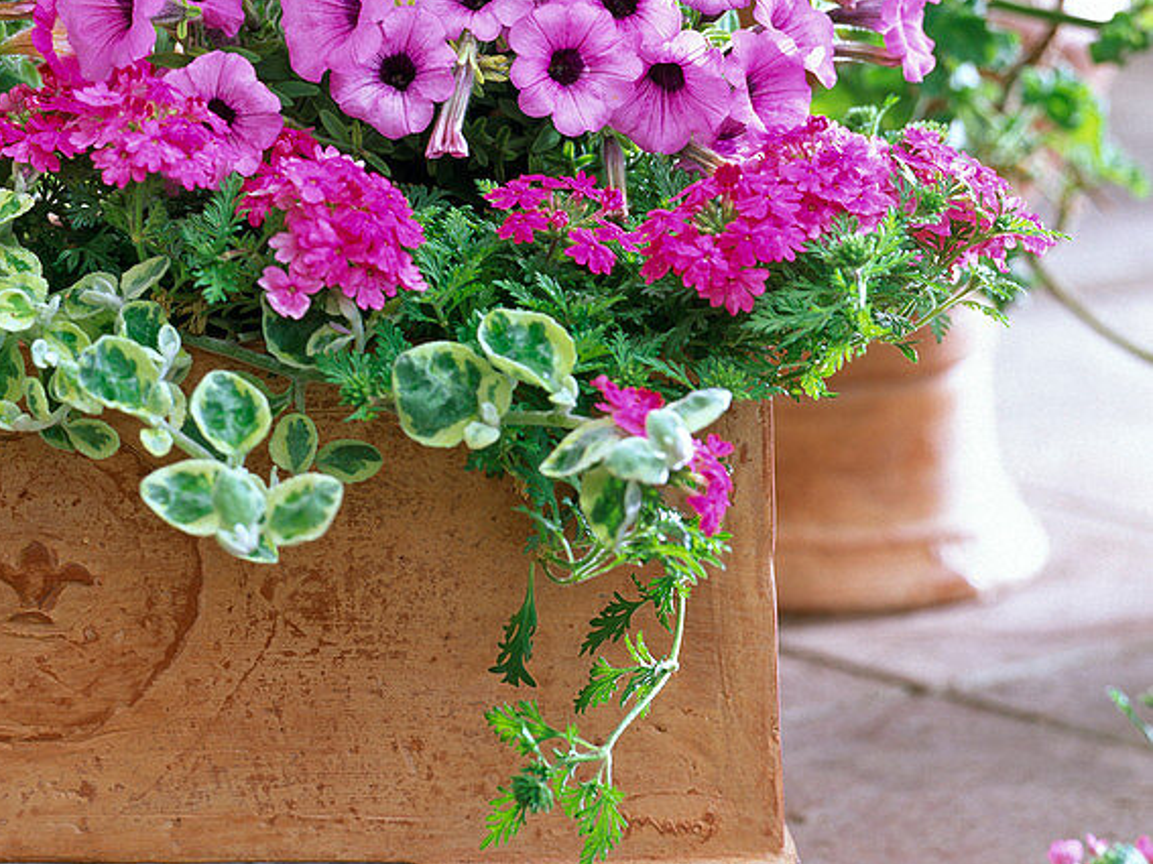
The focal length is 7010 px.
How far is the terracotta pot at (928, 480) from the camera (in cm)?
296.3
